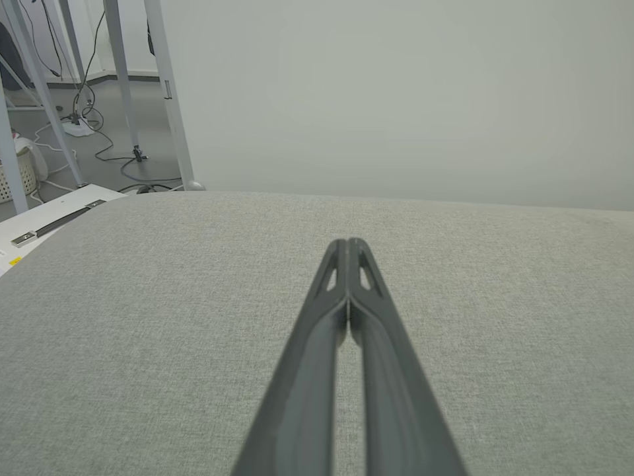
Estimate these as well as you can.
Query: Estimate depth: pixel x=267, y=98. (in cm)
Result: 52.7 cm
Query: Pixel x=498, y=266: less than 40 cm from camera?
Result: yes
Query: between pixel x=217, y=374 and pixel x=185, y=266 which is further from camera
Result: pixel x=185, y=266
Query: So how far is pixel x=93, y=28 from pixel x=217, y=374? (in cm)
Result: 255.2 cm
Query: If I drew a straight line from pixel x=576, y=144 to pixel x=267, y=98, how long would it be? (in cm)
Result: 54.1 cm
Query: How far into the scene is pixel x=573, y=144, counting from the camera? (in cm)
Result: 52.7 cm
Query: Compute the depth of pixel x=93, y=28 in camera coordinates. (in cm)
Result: 193.7 cm
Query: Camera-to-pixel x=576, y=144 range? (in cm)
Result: 52.7 cm
